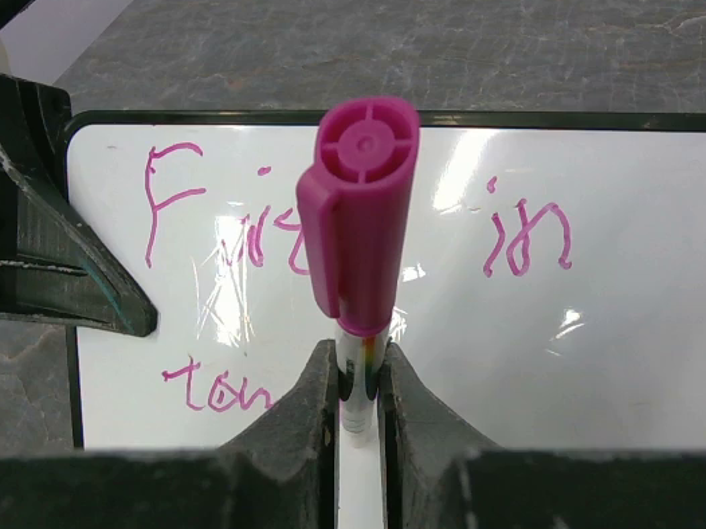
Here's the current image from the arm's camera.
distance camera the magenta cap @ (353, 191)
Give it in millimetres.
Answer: 60 mm
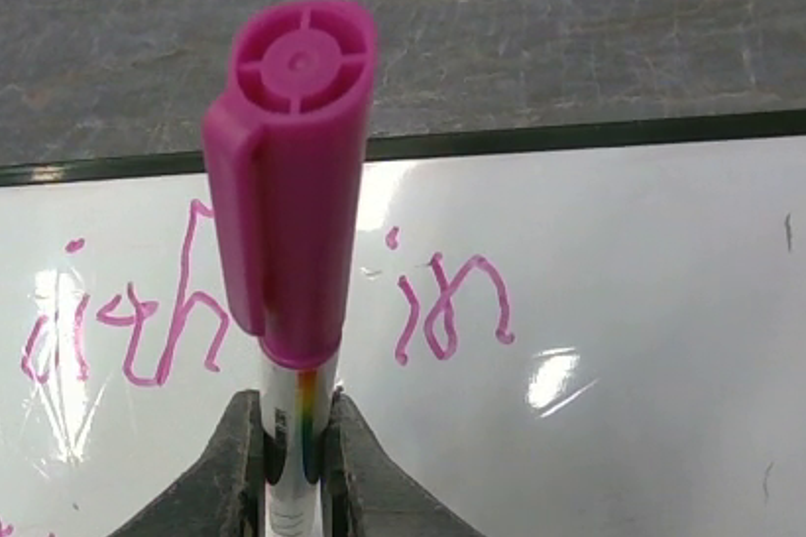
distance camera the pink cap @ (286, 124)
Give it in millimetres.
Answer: 60 mm
